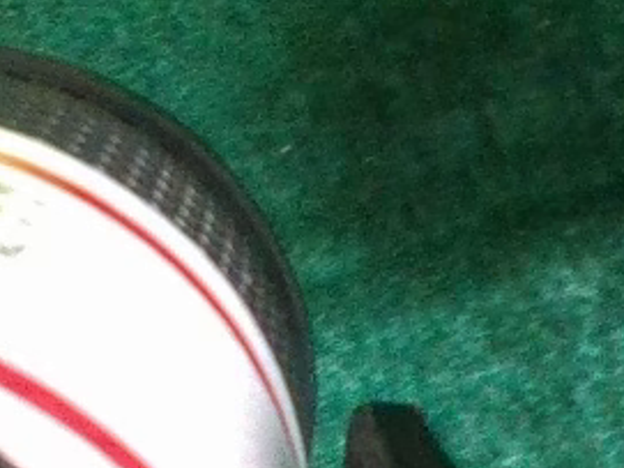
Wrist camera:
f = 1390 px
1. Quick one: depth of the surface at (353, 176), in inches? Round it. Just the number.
12
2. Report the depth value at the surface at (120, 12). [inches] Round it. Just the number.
12
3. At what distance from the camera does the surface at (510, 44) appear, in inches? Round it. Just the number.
12
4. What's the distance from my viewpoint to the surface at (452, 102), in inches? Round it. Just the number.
12
